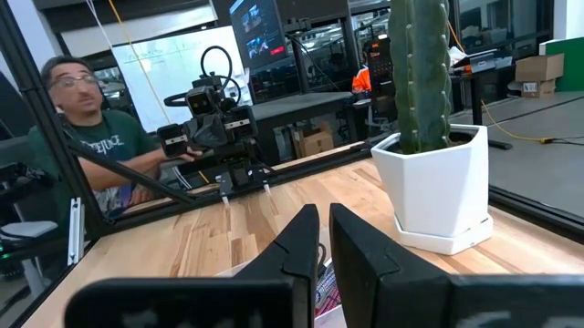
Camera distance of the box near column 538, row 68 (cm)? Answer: 427.5 cm
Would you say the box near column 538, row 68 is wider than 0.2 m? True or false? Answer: true
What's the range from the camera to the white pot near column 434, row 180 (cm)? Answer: 35.5 cm
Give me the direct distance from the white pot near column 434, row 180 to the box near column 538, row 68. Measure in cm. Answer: 534.8 cm
